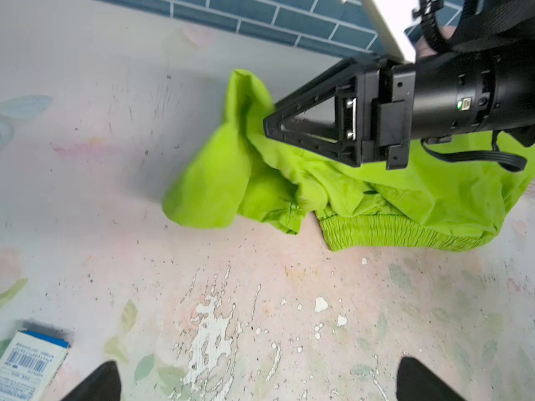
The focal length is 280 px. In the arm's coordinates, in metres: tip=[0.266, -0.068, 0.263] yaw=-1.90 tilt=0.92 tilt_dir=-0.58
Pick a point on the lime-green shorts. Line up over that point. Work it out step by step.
Lime-green shorts: pixel (409, 194)
Where the gripper would land: (183, 348)
Error right in the image ≈ 0.285 m
Error up in the image ≈ 0.179 m
Image right, in the arm's axes = (cos(yaw), sin(yaw)) = (cos(-1.90), sin(-1.90)) = (-0.323, -0.946)
Image up, in the arm's axes = (-sin(yaw), cos(yaw)) = (0.946, -0.323)
Move = error right × image right + error up × image up = 0.285 × (-0.323, -0.946) + 0.179 × (0.946, -0.323) = (0.077, -0.327) m
Target = tip + move = (0.266, -0.068) + (0.077, -0.327) = (0.343, -0.395) m
Length of the move = √(0.077² + (-0.327)²) = 0.336 m
Lined up before the move (within 0.02 m)? 0.336 ≥ 0.02, so no
